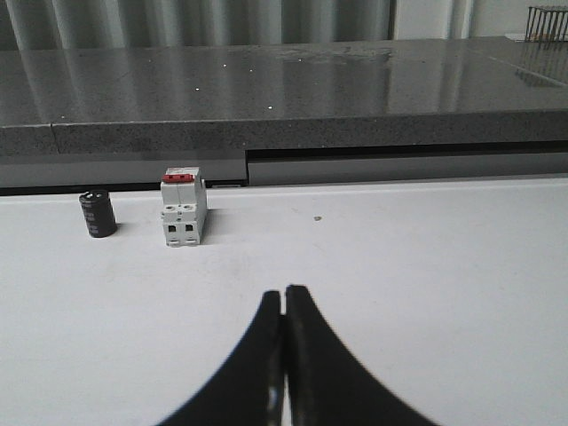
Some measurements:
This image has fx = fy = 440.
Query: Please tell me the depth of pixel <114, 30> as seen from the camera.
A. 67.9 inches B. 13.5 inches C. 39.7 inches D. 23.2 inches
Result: C.
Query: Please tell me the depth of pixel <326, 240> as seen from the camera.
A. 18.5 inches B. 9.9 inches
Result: A.
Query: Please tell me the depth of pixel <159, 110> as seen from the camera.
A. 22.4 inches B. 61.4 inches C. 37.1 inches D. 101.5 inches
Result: A.
